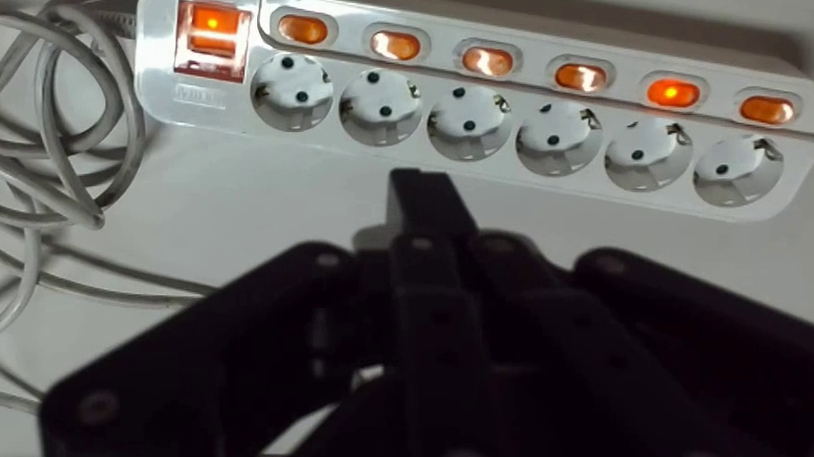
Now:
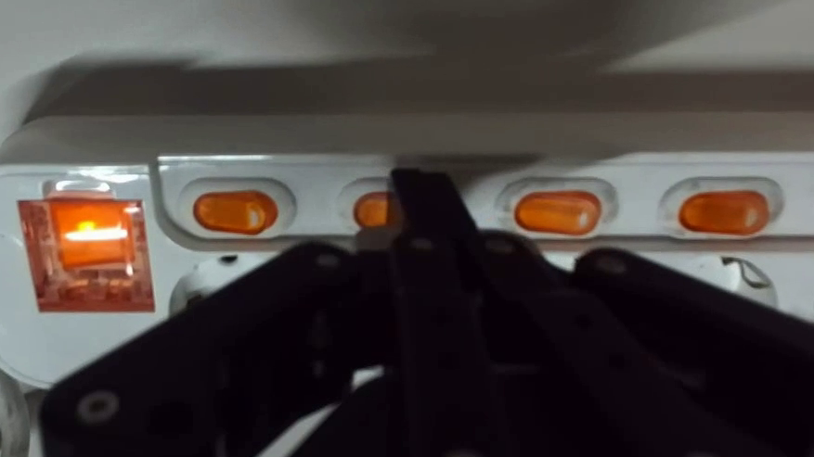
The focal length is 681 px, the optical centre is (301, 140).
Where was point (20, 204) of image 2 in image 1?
[180, 1]
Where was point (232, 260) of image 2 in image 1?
[290, 65]
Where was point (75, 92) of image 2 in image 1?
out of view
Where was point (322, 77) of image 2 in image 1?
out of view
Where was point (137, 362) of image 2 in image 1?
on the gripper
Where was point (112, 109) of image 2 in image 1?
out of view
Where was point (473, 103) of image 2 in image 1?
out of view
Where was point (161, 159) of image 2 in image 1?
out of view
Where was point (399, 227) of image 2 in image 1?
on the gripper
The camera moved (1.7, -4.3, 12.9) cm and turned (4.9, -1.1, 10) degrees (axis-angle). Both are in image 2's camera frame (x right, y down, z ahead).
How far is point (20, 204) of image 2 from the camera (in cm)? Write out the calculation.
Same point in image 1: (180, 1)
Lens distortion: small
With the camera's turn undone = (180, 1) rotated by (-4.9, 1.1, -10) degrees = (178, 82)
Shift in x = 178 − 20 = 158 px
Pixels from centre = 178 − 301 = -123 px
Depth = (focal length × move right − pixels from centre × move ahead) ÷ shift = (681 × 1.7 − (-123) × 12.9) ÷ 158 = (1157.7 − (-1586.7)) ÷ 158 = 2744.4 ÷ 158 = 17.4 cm
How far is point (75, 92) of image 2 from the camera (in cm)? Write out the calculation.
Same point in image 1: out of view, so can't triangulate
Depth ≈ 20.5 cm
